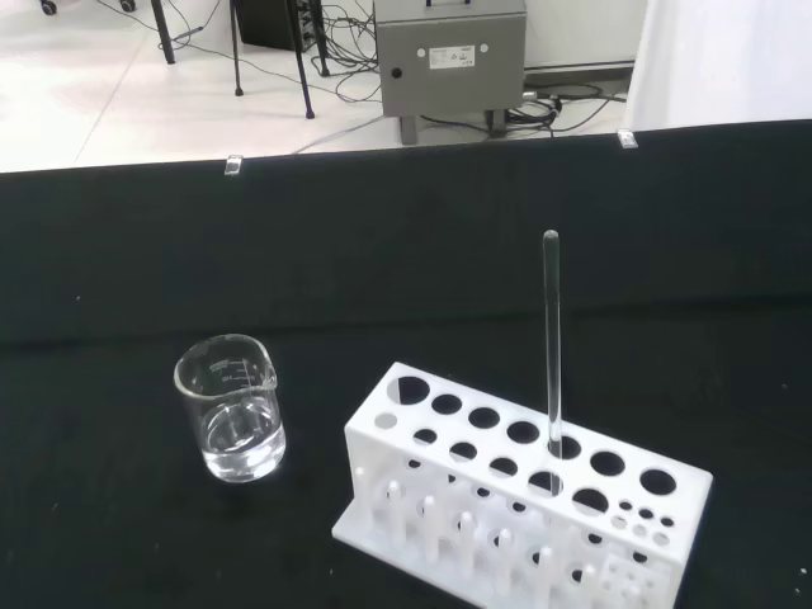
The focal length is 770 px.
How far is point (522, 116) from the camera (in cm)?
263.1
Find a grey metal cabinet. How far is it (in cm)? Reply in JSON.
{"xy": [453, 52], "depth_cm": 236.7}
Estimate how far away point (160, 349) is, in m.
0.73
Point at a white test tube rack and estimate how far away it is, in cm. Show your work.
Position in the image: (528, 501)
Edge pixels: (348, 452), (684, 570)
Span in pixels = √((684 − 348)² + (570 − 452)²) = 356 px
Real span ≈ 22.9 cm
Distance from the camera = focal length × real span / span in pixels = 770 × 22.9 / 356 = 49.5 cm
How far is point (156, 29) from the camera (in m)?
3.44
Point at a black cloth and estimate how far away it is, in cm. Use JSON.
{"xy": [381, 265], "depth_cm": 81.5}
